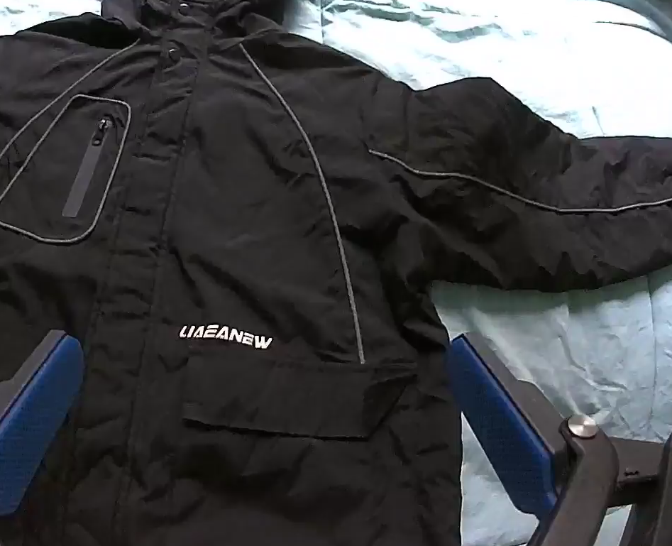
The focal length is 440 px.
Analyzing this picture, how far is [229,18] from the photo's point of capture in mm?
425

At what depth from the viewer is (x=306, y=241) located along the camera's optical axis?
372mm

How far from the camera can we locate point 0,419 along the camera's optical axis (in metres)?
0.070

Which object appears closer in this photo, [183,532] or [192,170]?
[183,532]

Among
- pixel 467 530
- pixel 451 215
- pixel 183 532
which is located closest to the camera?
pixel 183 532

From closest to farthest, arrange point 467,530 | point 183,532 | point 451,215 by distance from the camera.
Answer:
1. point 183,532
2. point 467,530
3. point 451,215

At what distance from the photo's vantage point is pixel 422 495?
0.308 meters

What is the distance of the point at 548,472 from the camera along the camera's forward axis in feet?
0.247

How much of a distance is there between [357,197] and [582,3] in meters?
0.598

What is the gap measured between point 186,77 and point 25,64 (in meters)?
0.189

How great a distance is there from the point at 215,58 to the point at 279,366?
0.327m

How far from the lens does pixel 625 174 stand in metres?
0.452

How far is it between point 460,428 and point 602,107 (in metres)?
0.457

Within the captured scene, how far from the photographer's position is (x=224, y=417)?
0.292m

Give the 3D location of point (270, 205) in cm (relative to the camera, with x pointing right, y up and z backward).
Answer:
(-5.6, 5.8, -37.3)

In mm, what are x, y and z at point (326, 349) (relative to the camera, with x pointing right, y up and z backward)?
(-7, -60, -339)

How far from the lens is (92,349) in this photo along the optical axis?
0.285 m

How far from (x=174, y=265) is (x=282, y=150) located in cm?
14.9

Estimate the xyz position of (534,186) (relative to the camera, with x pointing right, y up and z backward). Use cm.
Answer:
(22.0, 8.6, -43.8)

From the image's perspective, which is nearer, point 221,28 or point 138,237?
point 138,237

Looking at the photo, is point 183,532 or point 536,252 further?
point 536,252

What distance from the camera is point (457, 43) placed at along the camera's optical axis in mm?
527

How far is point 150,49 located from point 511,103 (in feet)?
1.320
